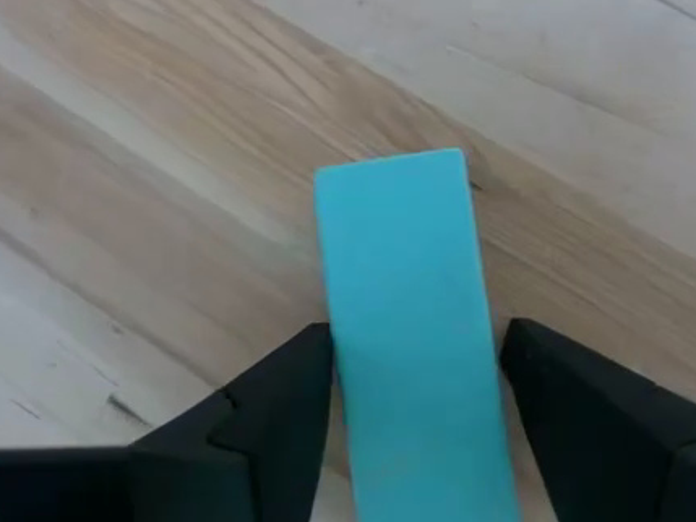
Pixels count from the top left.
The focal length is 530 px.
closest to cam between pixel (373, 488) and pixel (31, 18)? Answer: Pixel (373, 488).
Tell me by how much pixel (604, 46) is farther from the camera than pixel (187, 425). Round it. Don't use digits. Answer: Four centimetres.
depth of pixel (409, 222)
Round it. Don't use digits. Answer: Ten centimetres.
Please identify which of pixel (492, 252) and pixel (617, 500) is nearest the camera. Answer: Pixel (617, 500).
